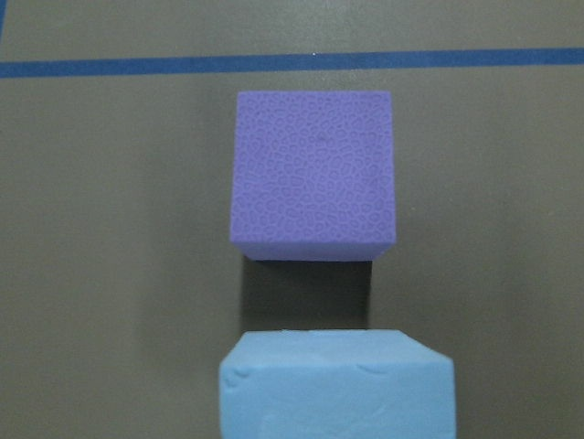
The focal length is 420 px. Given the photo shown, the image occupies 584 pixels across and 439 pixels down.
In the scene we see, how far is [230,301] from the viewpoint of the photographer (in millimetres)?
209

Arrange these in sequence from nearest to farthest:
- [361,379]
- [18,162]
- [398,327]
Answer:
[361,379] → [398,327] → [18,162]

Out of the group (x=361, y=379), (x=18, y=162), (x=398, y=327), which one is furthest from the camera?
(x=18, y=162)

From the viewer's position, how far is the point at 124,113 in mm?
230

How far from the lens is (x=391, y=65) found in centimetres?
23.0

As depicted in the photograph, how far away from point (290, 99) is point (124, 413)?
0.164 m

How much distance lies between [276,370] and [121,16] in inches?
8.73

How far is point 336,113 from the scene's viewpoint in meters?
0.160

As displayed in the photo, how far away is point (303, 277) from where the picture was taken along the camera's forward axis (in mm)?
210

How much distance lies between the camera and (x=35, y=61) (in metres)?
0.238

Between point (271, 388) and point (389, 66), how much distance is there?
181 mm

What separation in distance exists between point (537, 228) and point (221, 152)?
166mm

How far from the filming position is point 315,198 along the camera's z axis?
0.501ft

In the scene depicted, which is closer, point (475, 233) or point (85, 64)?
point (475, 233)

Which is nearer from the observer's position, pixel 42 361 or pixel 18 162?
pixel 42 361

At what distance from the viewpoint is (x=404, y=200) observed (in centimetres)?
21.5

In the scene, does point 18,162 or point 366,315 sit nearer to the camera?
point 366,315

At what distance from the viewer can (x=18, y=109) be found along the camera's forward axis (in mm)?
233

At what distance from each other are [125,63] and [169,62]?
2.5cm

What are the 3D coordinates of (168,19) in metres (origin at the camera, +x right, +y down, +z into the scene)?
(-0.070, -0.114, 0.240)

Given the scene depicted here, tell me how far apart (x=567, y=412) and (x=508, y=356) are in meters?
0.035

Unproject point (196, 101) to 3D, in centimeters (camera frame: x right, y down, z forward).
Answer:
(-5.2, -6.4, 23.0)

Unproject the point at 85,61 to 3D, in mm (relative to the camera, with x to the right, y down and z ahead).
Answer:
(-116, -89, 237)
